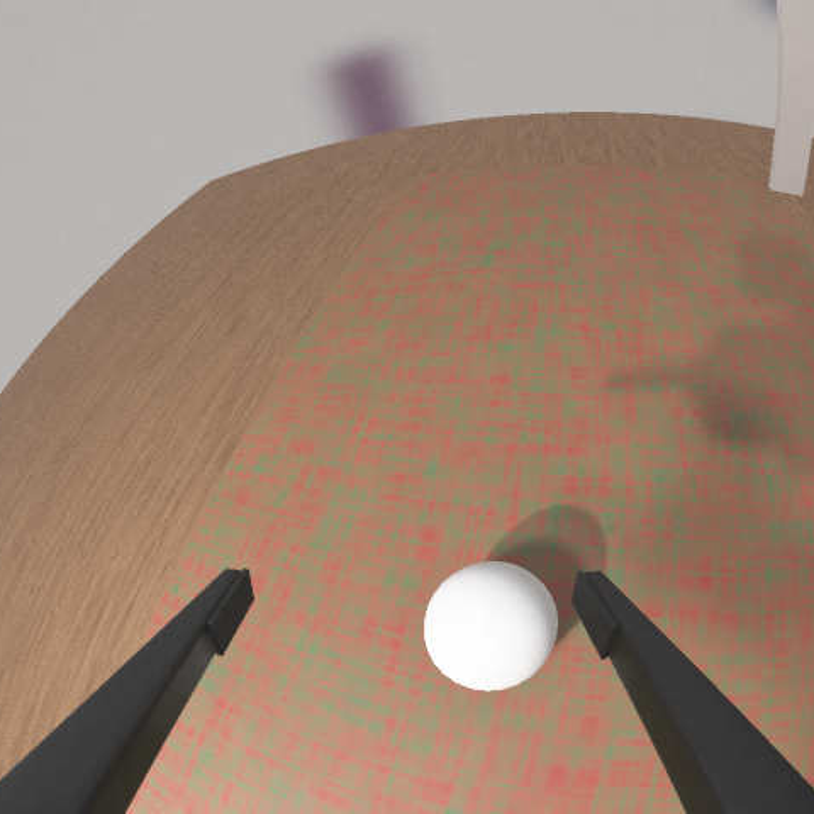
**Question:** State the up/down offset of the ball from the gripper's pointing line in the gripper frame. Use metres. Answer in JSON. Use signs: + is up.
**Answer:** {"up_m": -0.064}

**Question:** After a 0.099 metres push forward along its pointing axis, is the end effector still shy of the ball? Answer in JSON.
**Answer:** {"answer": false}

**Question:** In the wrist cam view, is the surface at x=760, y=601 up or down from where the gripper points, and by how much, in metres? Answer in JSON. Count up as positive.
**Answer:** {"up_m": -0.087}

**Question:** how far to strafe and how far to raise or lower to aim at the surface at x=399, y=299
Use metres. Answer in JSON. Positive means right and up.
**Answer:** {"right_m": -0.016, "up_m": 0.086}

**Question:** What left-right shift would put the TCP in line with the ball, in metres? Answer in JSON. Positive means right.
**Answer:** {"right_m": 0.034}

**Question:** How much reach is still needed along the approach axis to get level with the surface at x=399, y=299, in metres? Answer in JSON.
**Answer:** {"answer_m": 0.381}

